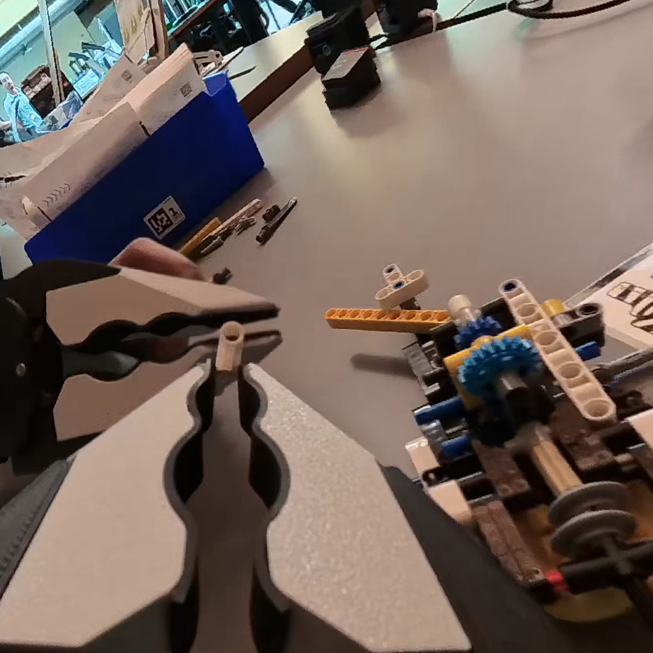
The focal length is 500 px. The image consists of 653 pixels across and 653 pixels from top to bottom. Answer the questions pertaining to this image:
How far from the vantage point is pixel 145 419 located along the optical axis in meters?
0.100

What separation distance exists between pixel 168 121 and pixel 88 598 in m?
0.555

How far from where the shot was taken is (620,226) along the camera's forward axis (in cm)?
26.9

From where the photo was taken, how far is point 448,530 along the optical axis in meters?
0.082

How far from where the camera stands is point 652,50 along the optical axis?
14.91 inches

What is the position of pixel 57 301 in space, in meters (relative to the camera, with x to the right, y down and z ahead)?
(-0.113, -0.010, 0.197)

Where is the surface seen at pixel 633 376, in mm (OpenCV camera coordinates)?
(106, 22, 204)

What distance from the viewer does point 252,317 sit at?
0.585ft

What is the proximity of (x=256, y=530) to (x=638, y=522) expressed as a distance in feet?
0.462

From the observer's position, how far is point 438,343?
0.590 ft

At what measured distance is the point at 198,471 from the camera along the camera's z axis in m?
0.101

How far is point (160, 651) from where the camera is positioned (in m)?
0.062

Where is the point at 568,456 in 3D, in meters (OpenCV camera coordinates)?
(0.063, 0.037, 0.146)

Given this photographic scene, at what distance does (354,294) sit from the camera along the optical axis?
32.8cm
